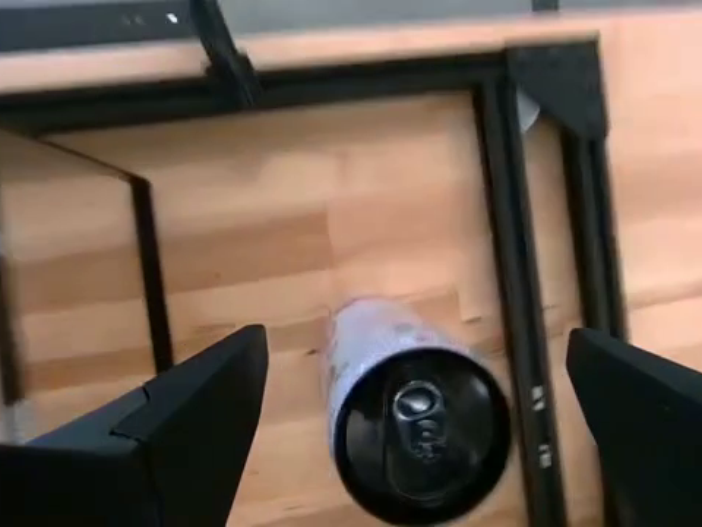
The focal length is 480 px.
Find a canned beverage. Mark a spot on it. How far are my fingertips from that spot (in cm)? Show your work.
Where the fingertips would meet: pixel (431, 344), depth: about 10.9 cm
Canned beverage: pixel (416, 400), depth: about 14.2 cm
Forward = object depth - fingertip depth = 14.2 - 10.9 = 3.3 cm
Right of the fingertips: about -0.1 cm
Down from the fingertips: about 2.3 cm
Distance = sqrt(forward^2 + right^2 + down^2) = sqrt(3.3^2 + (-0.1)^2 + 2.3^2) = 4.0 cm
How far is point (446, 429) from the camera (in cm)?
14.3
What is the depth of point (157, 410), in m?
0.066
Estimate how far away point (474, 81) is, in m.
0.287
